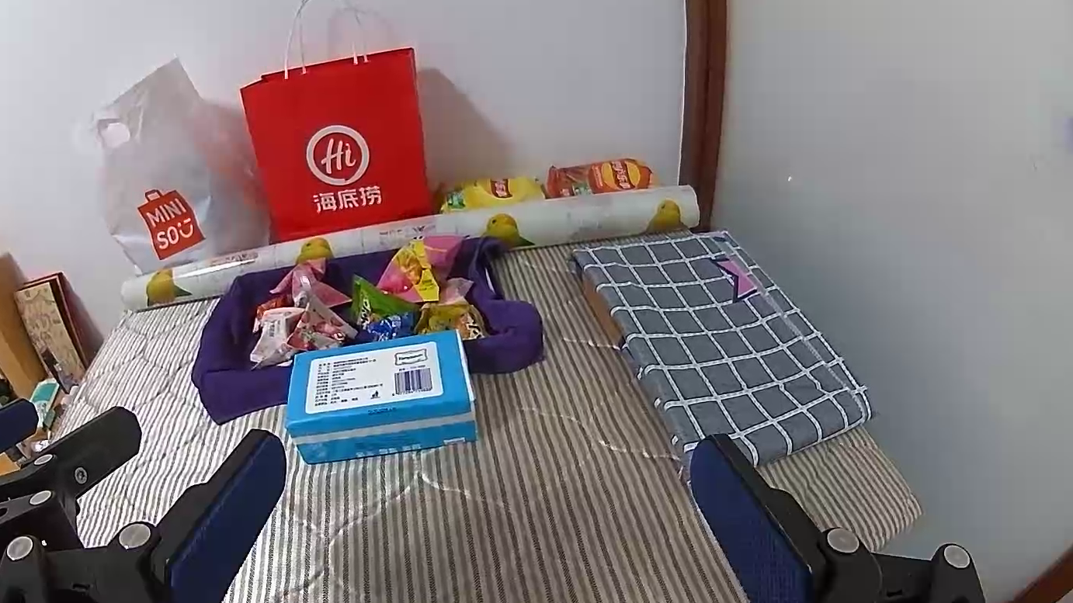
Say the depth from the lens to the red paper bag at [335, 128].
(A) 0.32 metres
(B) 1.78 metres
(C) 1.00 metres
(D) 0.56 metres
D
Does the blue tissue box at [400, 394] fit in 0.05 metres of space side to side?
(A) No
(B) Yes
A
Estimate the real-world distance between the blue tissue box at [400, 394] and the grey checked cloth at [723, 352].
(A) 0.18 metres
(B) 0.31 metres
B
